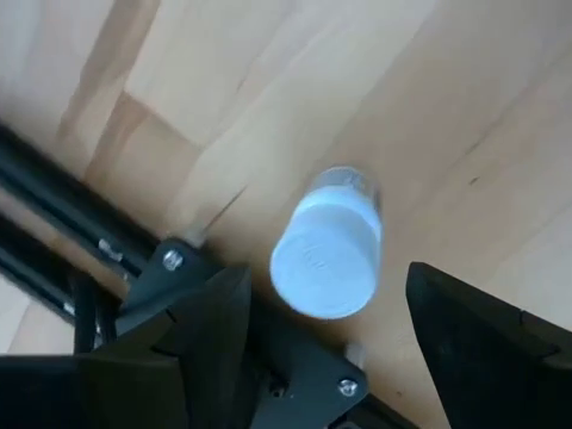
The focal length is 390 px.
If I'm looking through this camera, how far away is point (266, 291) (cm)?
Somewhere near 20.8 cm.

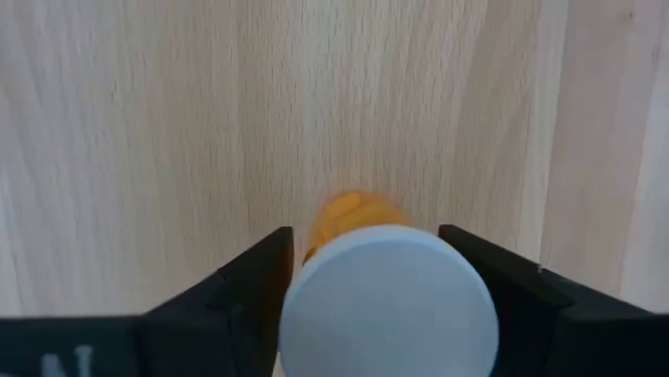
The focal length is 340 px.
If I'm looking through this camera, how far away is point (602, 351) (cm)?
Somewhere near 5.0 cm.

